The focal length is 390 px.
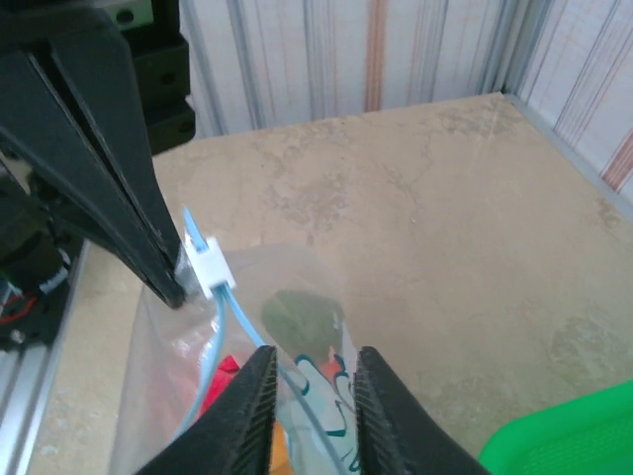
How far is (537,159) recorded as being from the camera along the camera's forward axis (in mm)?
587

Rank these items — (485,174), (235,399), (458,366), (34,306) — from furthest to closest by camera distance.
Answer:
(485,174), (34,306), (458,366), (235,399)

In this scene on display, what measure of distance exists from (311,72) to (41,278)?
0.521m

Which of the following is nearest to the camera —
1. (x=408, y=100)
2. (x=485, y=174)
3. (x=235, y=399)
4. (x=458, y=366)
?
(x=235, y=399)

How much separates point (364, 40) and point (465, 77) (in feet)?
0.730

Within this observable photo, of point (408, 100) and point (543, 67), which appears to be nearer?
point (543, 67)

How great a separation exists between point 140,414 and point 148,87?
0.340 meters

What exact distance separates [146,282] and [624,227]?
580mm

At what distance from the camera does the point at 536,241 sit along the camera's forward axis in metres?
0.483

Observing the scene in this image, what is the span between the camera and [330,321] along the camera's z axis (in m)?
0.424

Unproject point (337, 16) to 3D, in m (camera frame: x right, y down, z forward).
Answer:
(0.038, -0.355, 0.628)

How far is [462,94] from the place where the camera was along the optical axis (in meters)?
0.766

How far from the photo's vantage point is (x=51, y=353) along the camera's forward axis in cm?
42.8

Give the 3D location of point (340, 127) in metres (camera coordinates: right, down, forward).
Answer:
(0.046, -0.187, 0.677)

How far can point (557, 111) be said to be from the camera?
0.644 m

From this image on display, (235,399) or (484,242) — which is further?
(484,242)

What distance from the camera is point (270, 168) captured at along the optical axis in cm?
61.3

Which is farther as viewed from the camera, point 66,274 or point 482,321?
point 66,274

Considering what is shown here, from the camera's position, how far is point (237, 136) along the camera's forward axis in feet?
2.228

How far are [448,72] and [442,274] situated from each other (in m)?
0.456

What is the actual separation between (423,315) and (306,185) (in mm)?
260

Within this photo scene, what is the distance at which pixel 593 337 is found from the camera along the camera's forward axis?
397 mm

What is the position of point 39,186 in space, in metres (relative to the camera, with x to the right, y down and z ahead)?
(-0.095, -0.017, 0.133)
